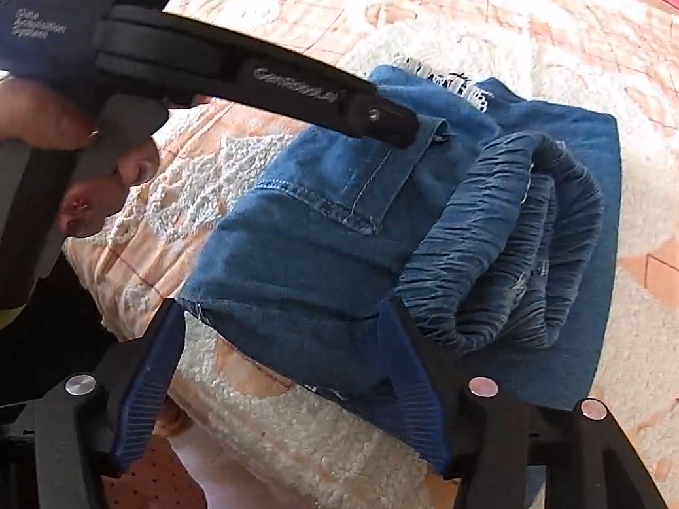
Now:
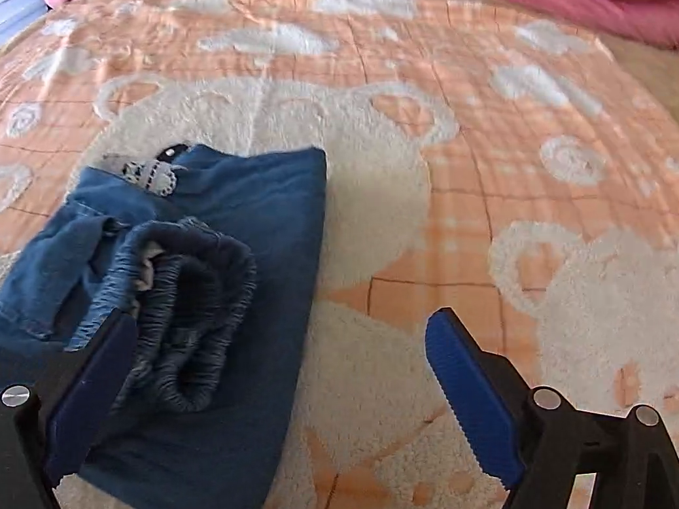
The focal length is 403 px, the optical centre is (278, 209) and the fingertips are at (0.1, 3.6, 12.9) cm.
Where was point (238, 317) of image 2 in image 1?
[589, 255]
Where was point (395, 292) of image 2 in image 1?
[663, 273]
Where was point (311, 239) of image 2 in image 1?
[615, 201]
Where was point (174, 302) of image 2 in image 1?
[545, 223]
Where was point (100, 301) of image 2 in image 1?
[474, 203]
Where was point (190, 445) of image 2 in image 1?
[511, 386]
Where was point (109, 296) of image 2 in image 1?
[490, 198]
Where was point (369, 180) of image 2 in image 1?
[637, 164]
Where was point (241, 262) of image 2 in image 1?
[589, 201]
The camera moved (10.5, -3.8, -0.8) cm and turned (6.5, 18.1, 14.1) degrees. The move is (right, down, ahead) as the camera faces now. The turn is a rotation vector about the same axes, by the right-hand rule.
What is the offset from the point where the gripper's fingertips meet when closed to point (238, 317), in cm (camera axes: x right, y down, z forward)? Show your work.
Match in image 1: (589, 255)
Lens distortion: too large to triangulate
Depth by eye ≈ 18.7 cm
Right of the camera ≈ -1.9 cm
Down from the camera ≈ 5.2 cm
From the fingertips = (right, down, depth) - fingertips = (-1.9, 5.2, 18.7) - (0.1, 3.6, 12.9) = (-2.0, 1.6, 5.8) cm
Would the fingertips close on that exact spot? no
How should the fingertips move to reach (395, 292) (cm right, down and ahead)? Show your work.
Match in image 1: (663, 273)
Lens distortion: too large to triangulate
Depth by eye ≈ 21.7 cm
Right of the camera ≈ 6.6 cm
Down from the camera ≈ 4.6 cm
From the fingertips = (right, down, depth) - fingertips = (6.6, 4.6, 21.7) - (0.1, 3.6, 12.9) = (6.5, 1.0, 8.8) cm
Would the fingertips close on that exact spot? no
